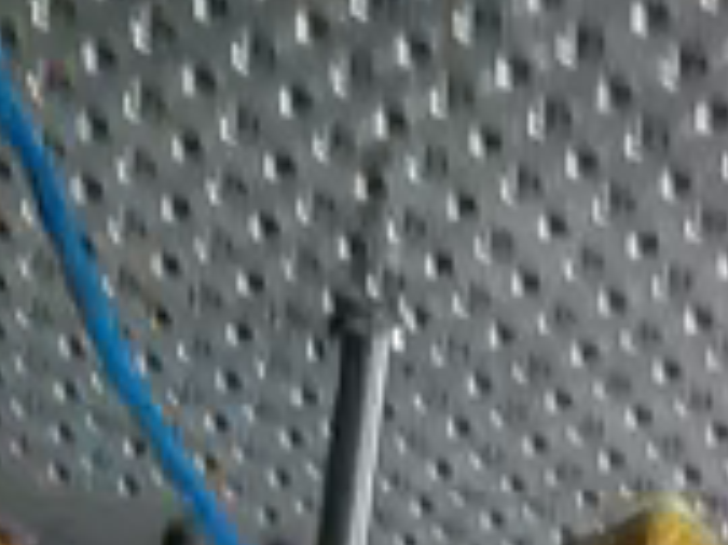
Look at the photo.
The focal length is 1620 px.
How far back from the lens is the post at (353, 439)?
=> The post at (353, 439) is at a depth of 36.5 cm.
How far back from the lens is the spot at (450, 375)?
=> The spot at (450, 375) is at a depth of 39.9 cm.
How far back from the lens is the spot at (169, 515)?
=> The spot at (169, 515) is at a depth of 46.6 cm.
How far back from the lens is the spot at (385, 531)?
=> The spot at (385, 531) is at a depth of 46.0 cm.
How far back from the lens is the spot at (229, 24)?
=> The spot at (229, 24) is at a depth of 31.6 cm.
